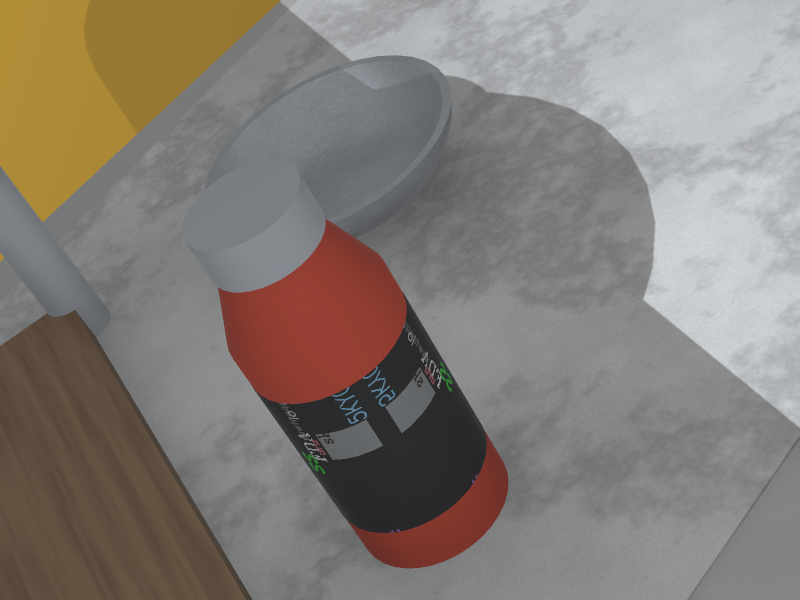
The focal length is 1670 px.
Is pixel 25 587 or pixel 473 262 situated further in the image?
pixel 473 262

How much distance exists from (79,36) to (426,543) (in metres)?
0.63

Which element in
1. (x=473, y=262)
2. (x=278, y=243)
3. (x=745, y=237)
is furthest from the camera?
(x=473, y=262)

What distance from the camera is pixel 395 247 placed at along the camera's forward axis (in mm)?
527

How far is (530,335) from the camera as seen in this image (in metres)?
0.47

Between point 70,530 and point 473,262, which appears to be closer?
point 70,530

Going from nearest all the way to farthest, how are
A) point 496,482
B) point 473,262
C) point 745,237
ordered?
1. point 496,482
2. point 745,237
3. point 473,262

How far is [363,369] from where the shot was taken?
1.256ft

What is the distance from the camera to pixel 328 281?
1.231ft

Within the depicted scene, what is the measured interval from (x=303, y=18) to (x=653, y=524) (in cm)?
32.7

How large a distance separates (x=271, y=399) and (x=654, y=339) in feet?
0.37

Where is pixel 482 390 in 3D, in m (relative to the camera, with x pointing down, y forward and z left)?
(0.025, 0.462, -0.023)

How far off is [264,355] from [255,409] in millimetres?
121

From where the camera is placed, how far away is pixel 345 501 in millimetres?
413

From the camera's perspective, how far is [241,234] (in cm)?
36.5

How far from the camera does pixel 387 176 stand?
1.806ft

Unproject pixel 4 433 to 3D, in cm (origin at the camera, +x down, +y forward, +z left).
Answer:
(4.2, 52.2, 12.4)

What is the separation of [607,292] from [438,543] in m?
0.10

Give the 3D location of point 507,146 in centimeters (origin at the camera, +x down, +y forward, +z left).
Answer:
(-5.0, 54.1, -3.5)

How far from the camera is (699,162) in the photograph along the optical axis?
0.49m

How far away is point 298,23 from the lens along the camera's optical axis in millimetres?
663

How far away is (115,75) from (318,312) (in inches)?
25.76

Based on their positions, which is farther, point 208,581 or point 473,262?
point 473,262
